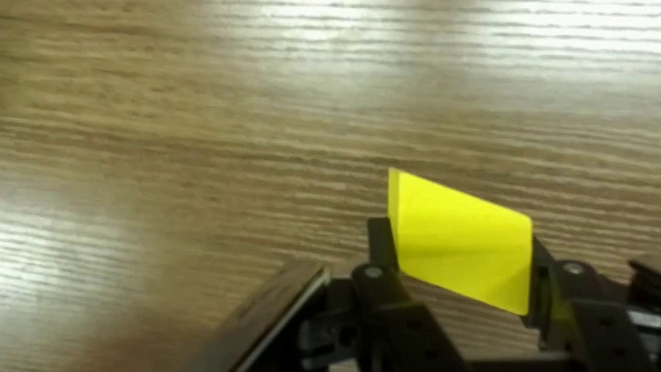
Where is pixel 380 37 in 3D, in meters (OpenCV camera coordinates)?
(0.021, -0.062, 0.200)

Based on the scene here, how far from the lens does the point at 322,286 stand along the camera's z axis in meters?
0.120

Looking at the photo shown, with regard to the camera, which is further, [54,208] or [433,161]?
[54,208]

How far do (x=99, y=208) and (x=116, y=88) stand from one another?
0.056 meters

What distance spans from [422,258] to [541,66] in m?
0.099

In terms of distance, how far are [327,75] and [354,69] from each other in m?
0.012

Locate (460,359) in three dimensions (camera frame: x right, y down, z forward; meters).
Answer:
(0.023, 0.031, 0.085)

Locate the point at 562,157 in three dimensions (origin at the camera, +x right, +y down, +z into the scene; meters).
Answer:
(0.094, -0.012, 0.189)

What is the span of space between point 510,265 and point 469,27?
4.03 inches

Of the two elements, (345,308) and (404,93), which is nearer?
(345,308)

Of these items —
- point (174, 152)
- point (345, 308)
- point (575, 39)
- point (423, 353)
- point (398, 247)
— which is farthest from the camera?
point (174, 152)

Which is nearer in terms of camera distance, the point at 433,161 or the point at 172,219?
the point at 433,161

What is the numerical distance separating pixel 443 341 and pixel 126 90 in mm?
189

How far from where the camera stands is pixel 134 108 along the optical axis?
0.737 ft

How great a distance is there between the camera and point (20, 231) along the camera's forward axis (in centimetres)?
24.1

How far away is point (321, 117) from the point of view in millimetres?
208

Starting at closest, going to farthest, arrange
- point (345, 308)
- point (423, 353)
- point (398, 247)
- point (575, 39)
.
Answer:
point (423, 353)
point (345, 308)
point (398, 247)
point (575, 39)

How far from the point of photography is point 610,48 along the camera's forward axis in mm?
182

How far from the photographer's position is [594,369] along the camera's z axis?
7.9 cm

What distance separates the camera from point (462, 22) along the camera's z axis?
0.193m

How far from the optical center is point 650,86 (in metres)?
0.180

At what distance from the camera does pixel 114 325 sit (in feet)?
0.771

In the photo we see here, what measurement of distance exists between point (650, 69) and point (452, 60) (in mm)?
76
